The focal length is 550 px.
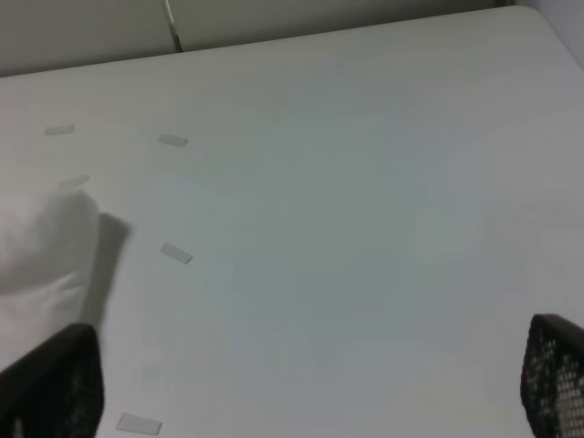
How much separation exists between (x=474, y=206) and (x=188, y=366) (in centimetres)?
27.1

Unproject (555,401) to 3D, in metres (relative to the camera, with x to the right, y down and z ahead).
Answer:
(0.049, 0.034, 0.106)

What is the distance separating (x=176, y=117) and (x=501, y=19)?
0.403m

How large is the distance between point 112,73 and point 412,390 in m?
0.508

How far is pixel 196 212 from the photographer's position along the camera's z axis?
0.506 metres

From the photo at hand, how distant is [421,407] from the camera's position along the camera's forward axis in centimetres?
36.8

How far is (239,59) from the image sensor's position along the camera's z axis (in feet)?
2.183

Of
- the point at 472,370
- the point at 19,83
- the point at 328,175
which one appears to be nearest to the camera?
the point at 472,370

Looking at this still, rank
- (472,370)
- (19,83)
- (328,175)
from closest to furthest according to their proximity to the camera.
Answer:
(472,370), (328,175), (19,83)

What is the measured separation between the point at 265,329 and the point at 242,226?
10.7cm

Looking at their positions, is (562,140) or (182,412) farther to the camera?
(562,140)

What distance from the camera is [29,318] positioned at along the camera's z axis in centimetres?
44.4

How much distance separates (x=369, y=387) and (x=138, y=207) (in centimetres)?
26.9

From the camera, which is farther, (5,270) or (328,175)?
(328,175)

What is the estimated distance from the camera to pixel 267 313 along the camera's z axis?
16.86 inches

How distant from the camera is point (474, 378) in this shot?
378 millimetres

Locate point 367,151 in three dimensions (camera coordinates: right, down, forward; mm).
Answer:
(72, -67, 541)

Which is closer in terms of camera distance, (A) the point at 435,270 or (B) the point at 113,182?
(A) the point at 435,270

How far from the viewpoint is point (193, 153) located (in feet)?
1.837

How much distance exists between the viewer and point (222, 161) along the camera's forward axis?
549 mm

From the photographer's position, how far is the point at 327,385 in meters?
0.385

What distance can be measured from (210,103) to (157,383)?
32.6cm

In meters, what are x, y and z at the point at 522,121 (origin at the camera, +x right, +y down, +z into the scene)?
(0.223, -0.096, 0.548)
